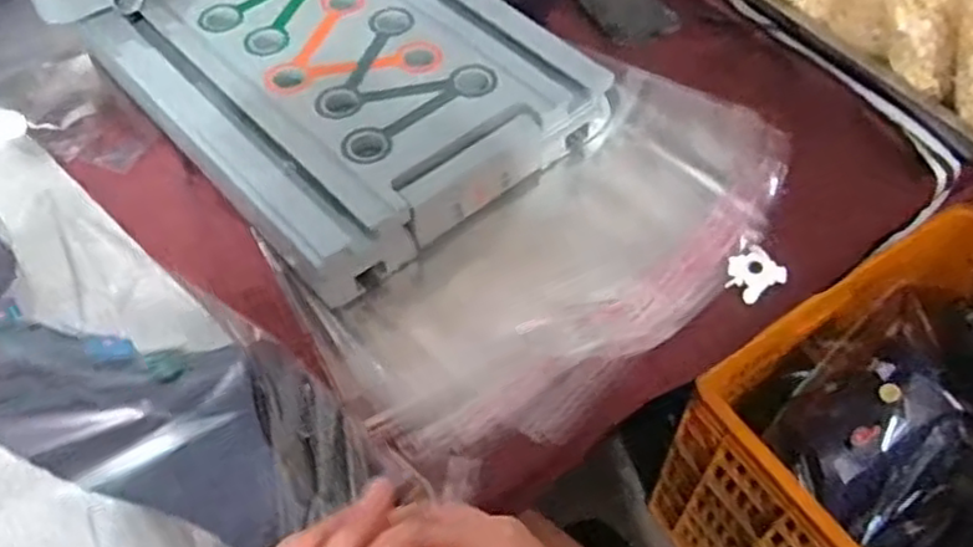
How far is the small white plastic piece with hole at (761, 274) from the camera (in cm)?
60.7
